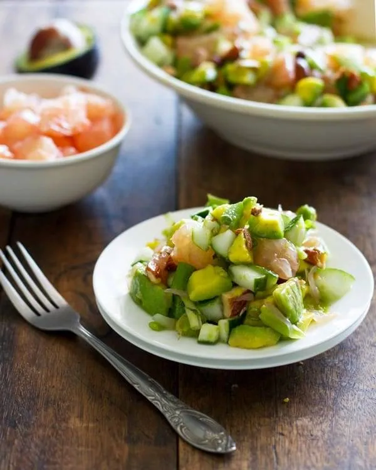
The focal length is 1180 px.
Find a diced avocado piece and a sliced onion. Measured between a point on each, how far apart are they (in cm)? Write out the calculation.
Diced avocado piece: at (180, 286), depth ≈ 70.4 cm
Sliced onion: at (313, 284), depth ≈ 71.8 cm
Offset across the image ≈ 8.0 cm
Depth offset = 71.8 − 70.4 = 1.4 cm
Straight-line distance = √(offset across the image² + depth offset²) = √(8.0² + 1.4²) = 8.1 cm
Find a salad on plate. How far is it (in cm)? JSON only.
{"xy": [237, 275], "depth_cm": 68.9}
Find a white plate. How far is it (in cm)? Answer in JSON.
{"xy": [224, 353], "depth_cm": 67.4}
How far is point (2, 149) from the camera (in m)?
0.835
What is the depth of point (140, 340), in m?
0.693
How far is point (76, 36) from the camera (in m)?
1.162
